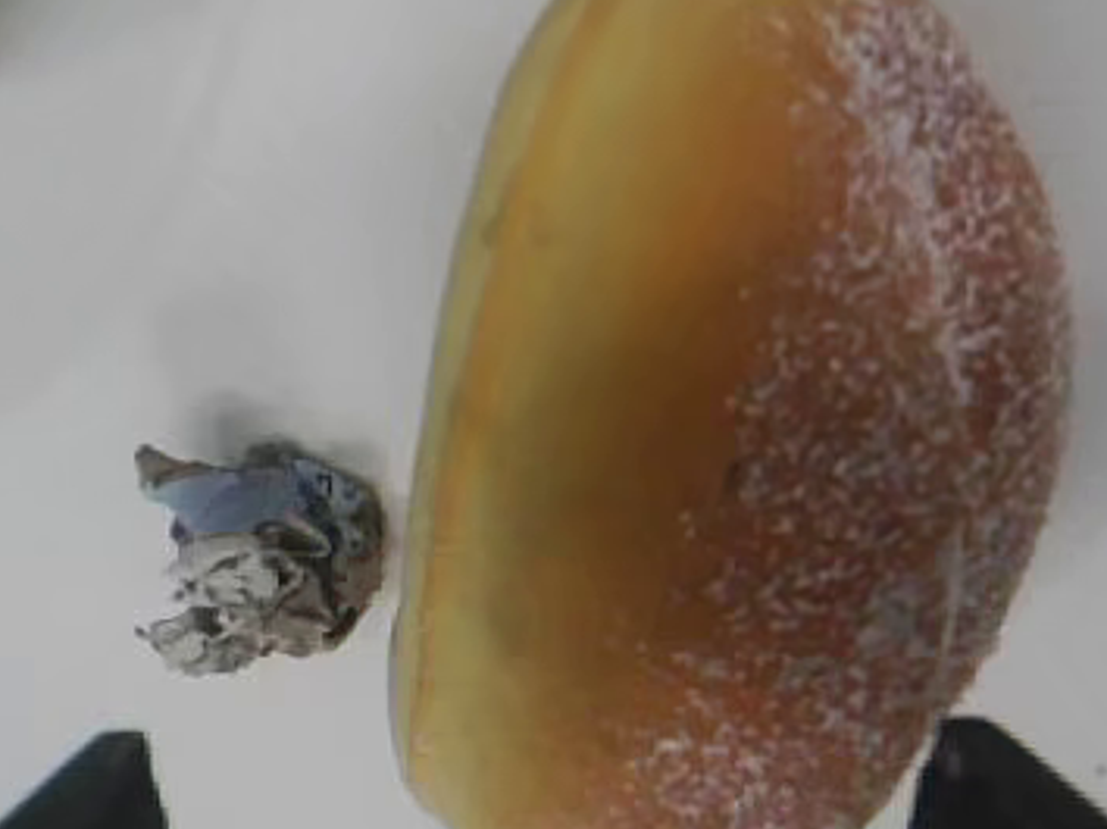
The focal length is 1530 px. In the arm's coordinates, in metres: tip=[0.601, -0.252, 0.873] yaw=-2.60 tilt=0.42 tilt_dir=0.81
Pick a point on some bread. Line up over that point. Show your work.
Bread: at (739, 452)
Spot straight below the gripper: (617, 618)
Offset right in the image ~ 0.009 m
Offset up in the image ~ 0.018 m
Image right, in the arm's axes = (cos(yaw), sin(yaw)) = (cos(-2.60), sin(-2.60)) = (-0.857, -0.516)
Image up, in the arm's axes = (-sin(yaw), cos(yaw)) = (0.516, -0.857)
Move = offset right * image right + offset up * image up = 0.009 * (-0.857, -0.516) + 0.018 * (0.516, -0.857) = (0.002, -0.020) m
Goal = tip + move = (0.601, -0.252) + (0.002, -0.020) = (0.603, -0.272) m
Length of the move = sqrt(0.002**2 + (-0.020)**2) = 0.02010 m
Lined up before moving (within 0.02 m)? 0.02010 >= 0.02, so no
